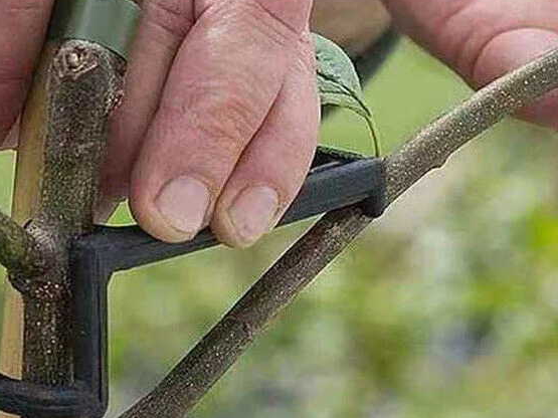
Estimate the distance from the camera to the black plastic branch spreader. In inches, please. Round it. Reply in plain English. It's 21 in away.
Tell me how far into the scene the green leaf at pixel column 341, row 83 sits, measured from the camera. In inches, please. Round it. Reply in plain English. It's roughly 23 in from the lens.
